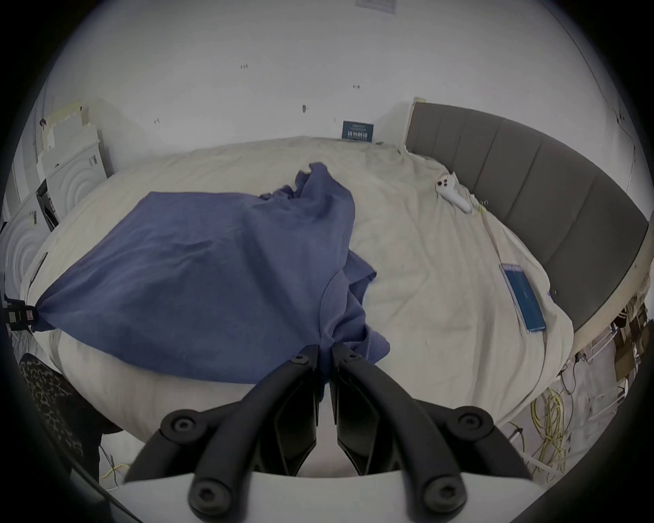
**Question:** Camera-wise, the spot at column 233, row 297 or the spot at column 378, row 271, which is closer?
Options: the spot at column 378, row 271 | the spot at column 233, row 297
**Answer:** the spot at column 233, row 297

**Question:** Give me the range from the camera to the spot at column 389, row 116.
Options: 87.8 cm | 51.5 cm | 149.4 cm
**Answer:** 87.8 cm

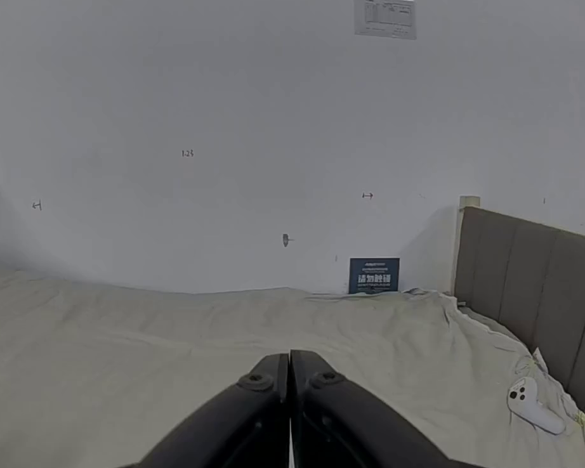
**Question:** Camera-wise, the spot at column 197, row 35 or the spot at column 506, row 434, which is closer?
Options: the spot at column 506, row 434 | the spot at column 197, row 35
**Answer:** the spot at column 506, row 434

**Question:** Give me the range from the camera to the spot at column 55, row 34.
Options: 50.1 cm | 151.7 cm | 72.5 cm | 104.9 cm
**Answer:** 104.9 cm

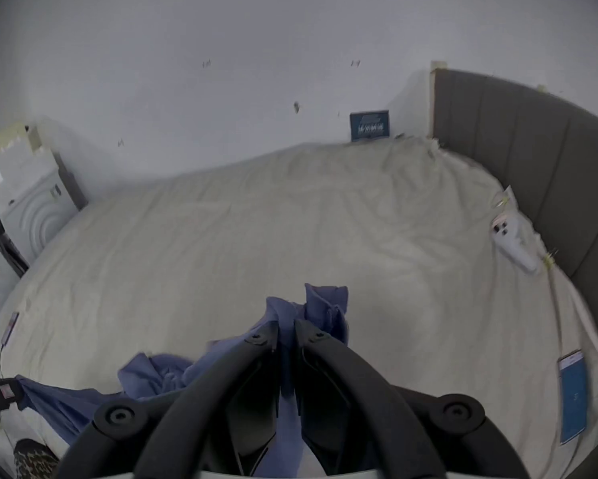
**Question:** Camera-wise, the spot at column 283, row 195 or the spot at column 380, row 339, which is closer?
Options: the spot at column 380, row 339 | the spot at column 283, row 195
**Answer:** the spot at column 380, row 339

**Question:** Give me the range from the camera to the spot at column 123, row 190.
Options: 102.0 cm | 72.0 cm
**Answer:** 102.0 cm

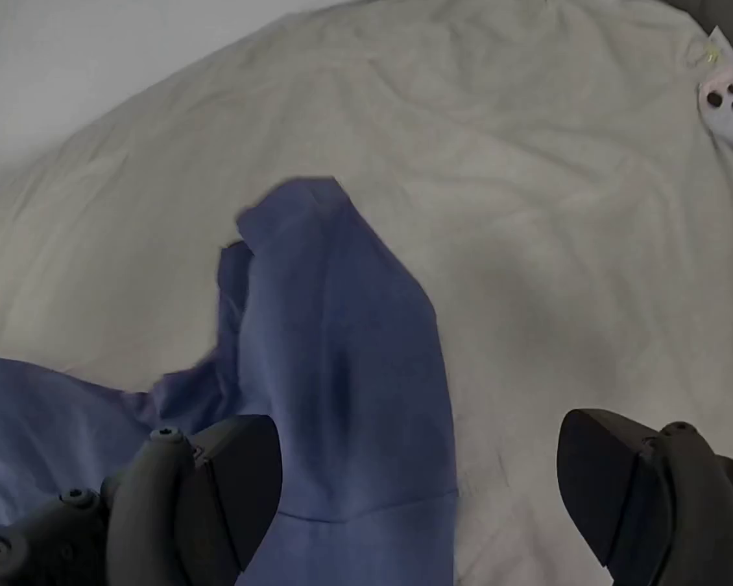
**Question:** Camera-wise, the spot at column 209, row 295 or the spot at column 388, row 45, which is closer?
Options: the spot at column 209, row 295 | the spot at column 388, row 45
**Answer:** the spot at column 209, row 295

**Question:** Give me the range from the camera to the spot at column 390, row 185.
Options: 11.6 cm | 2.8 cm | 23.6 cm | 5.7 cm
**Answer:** 23.6 cm

